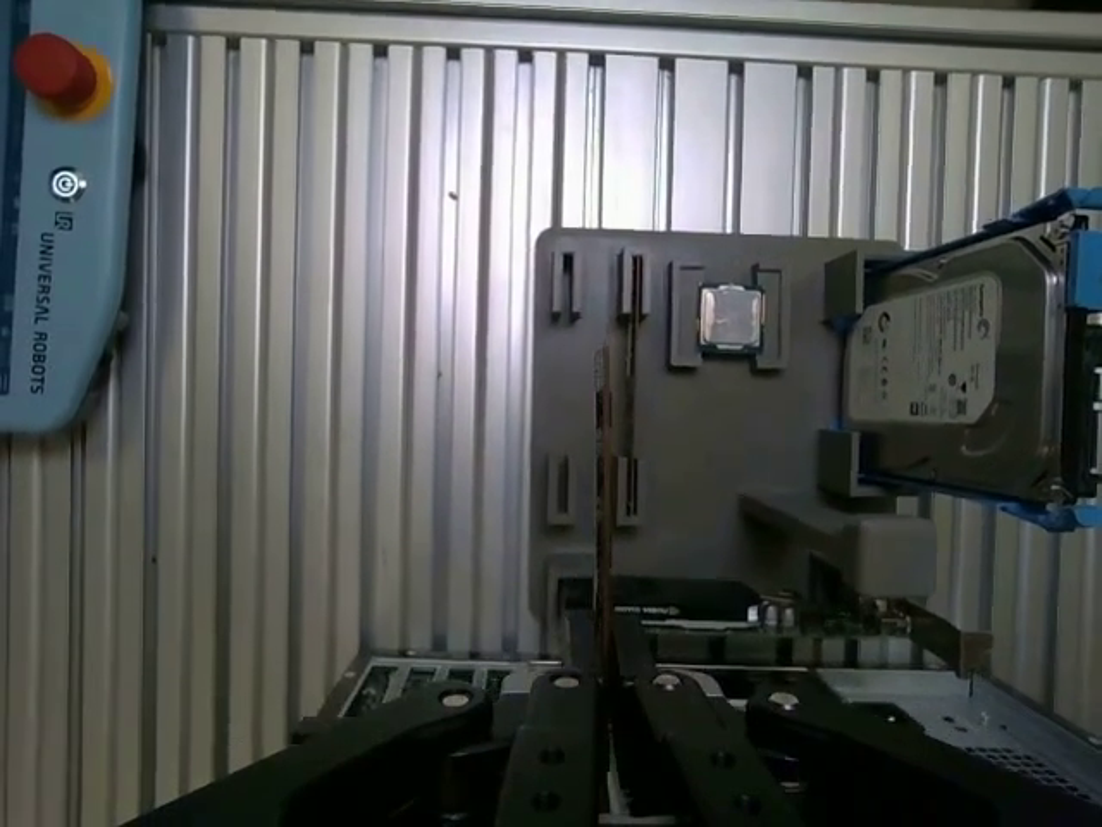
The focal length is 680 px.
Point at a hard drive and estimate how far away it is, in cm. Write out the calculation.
Position in the image: (939, 369)
Opposite edges: (965, 491), (979, 241)
Span in pixels = √((979 - 965)² + (491 - 241)²) = 250 px
True span ≈ 10.1 cm
Depth = focal length · true span / span in pixels = 680 · 10.1 / 250 = 27.5 cm
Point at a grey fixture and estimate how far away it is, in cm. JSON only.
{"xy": [689, 448], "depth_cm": 37.4}
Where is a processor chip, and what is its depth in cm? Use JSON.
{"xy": [732, 317], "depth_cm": 36.1}
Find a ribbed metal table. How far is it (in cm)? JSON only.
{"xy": [346, 433], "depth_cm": 37.4}
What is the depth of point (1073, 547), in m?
0.395
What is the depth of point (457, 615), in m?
0.380
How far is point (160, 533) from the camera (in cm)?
37.2
